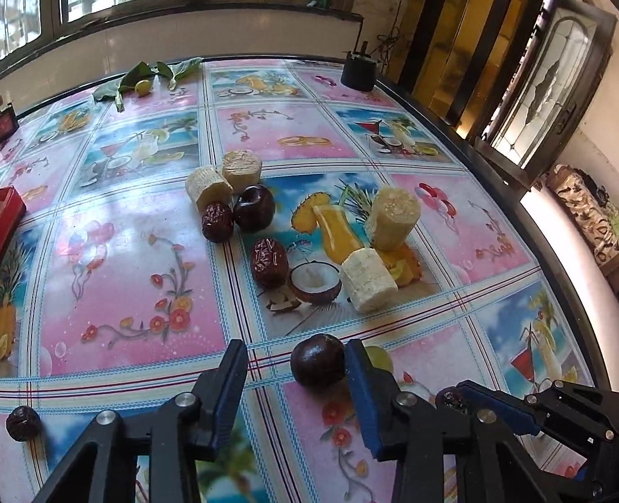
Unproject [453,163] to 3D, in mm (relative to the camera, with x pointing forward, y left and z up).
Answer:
(292, -173, 108)

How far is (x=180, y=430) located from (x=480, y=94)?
1591 mm

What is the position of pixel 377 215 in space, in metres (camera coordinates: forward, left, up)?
(0.165, -0.041, 0.022)

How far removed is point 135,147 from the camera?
0.211 m

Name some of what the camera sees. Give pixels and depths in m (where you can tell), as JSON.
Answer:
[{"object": "green fruit", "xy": [143, 84], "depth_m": 0.279}, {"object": "dark purple round fruit", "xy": [318, 360], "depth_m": 0.112}, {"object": "green grape", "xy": [378, 359]}, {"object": "small red box", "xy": [3, 120]}, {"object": "loose date", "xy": [23, 423]}, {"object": "black canister", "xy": [358, 72], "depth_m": 0.361}]

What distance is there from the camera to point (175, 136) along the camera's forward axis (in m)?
0.228

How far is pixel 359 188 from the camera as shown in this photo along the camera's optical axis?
0.219 metres

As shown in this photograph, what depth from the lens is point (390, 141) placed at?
0.938ft

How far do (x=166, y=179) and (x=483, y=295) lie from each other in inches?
9.99

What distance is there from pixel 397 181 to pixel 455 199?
64 millimetres

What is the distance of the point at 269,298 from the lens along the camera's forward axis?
5.79 inches

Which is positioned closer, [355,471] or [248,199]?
[355,471]

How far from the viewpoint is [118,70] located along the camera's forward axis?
733mm

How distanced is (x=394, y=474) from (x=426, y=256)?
143 millimetres

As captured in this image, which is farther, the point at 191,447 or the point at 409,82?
the point at 409,82

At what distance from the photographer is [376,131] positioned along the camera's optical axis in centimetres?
29.6

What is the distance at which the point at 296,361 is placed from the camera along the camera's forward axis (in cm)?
11.5

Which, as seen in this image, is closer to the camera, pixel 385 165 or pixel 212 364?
pixel 212 364
